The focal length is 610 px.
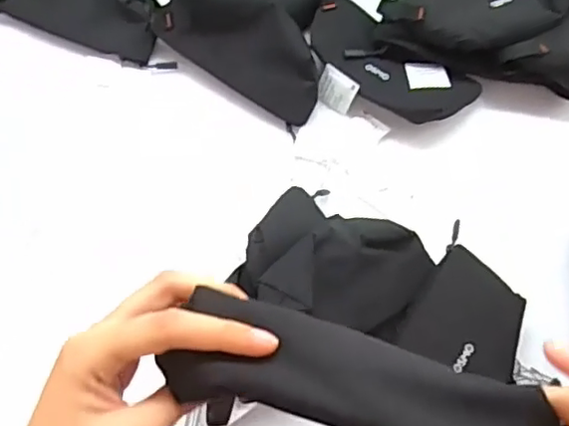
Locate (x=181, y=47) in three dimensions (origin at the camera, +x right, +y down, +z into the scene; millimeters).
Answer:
(-114, -184, 669)

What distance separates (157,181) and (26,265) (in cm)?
16.1

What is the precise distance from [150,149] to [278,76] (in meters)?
0.161

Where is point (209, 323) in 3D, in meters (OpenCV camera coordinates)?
(-0.032, 0.048, 0.263)

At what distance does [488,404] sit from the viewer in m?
0.257

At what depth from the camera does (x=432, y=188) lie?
627mm

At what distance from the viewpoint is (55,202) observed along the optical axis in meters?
0.645

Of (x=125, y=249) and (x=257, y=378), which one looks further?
(x=125, y=249)

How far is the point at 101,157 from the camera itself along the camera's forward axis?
26.09 inches

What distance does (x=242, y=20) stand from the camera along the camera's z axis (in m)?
0.657

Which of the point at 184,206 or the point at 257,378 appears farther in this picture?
the point at 184,206

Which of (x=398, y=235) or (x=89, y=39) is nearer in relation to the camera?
(x=398, y=235)

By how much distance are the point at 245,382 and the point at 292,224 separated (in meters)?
0.286

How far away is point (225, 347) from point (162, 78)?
0.484m

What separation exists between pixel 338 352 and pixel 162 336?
0.246ft

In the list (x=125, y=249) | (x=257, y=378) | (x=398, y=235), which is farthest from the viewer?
(x=125, y=249)

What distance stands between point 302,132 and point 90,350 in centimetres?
42.5

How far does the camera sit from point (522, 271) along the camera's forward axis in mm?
585

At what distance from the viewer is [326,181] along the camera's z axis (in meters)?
0.632

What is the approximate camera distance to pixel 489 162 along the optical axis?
0.624 metres

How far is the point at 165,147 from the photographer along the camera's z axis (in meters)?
0.664

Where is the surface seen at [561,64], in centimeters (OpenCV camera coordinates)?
(27.9, -15.0, 61.9)

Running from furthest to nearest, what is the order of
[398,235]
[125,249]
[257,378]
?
[125,249], [398,235], [257,378]
